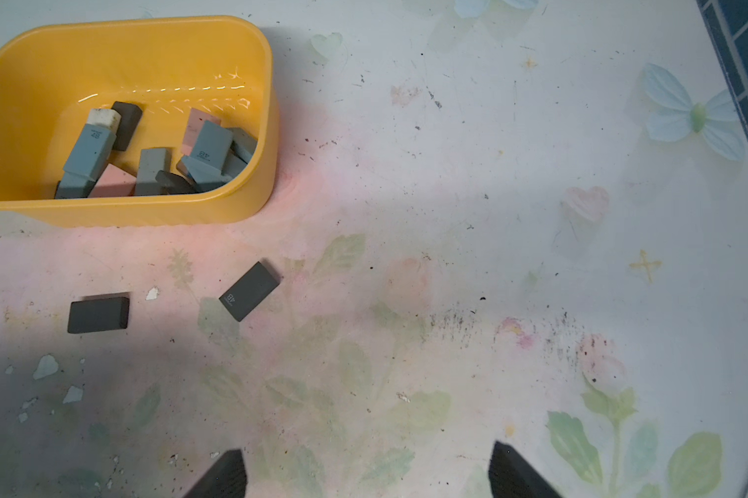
### left or right: which way does the black eraser at 257,283 go to reach the blue eraser at 85,162?
left

### If we want the gripper farther from the blue-grey eraser at 244,143, do we nudge it right or left?
right

### Which vertical image direction gets the gripper out of the way of the blue-grey eraser at 244,143?
down

### Should the gripper go up or down in the frame to retreat from the blue eraser at 85,162?
down

### To get to the black eraser at 257,283, does the blue-grey eraser at 244,143 need to travel up or down in the frame?
down

### Say the robot moves its gripper 110 mm forward in the direction it's pointing. Would the fingertips end up past where they'd be level with the blue eraser at 85,162?
nope

